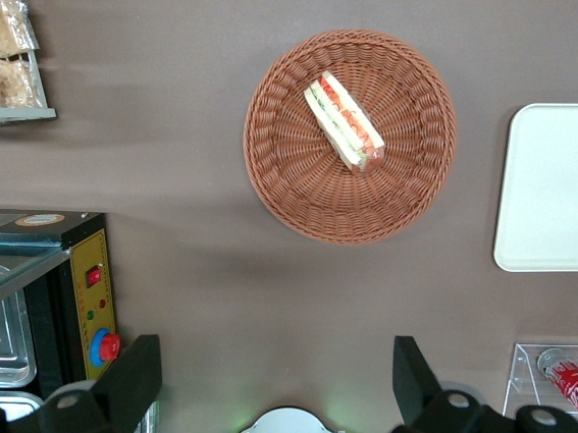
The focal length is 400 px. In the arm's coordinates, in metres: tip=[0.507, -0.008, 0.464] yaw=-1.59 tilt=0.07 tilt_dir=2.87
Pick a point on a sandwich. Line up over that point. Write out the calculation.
Sandwich: at (344, 121)
Going straight down, the gripper lands at: (305, 179)
Error right in the image: about 0.051 m
Error up in the image: about 0.087 m
Image right, in the arm's axes = (cos(yaw), sin(yaw)) = (cos(-1.59), sin(-1.59)) = (-0.019, -1.000)
Image up, in the arm's axes = (-sin(yaw), cos(yaw)) = (1.000, -0.019)
Move = error right * image right + error up * image up = 0.051 * (-0.019, -1.000) + 0.087 * (1.000, -0.019) = (0.086, -0.053) m
New position = tip + move = (0.507, -0.008) + (0.086, -0.053) = (0.593, -0.061) m
Distance to move = sqrt(0.086^2 + (-0.053)^2) = 0.101 m
Lined up already (within 0.02 m)? 0.101 >= 0.02, so no
